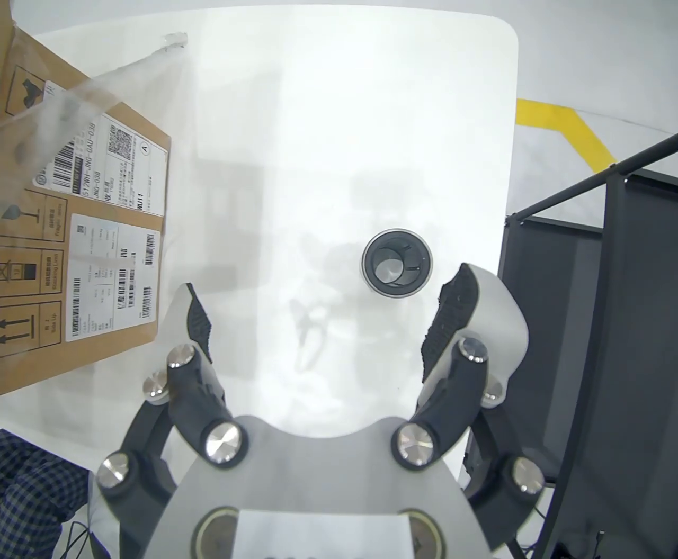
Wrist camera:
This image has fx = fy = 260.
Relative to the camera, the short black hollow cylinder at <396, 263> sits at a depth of 24.7 cm.
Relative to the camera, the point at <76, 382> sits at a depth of 29.6 cm.
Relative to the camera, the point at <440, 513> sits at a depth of 4.6 cm.
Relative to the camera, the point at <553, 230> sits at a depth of 81.7 cm.
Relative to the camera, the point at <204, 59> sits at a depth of 27.8 cm.
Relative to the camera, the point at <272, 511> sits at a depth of 4.5 cm.
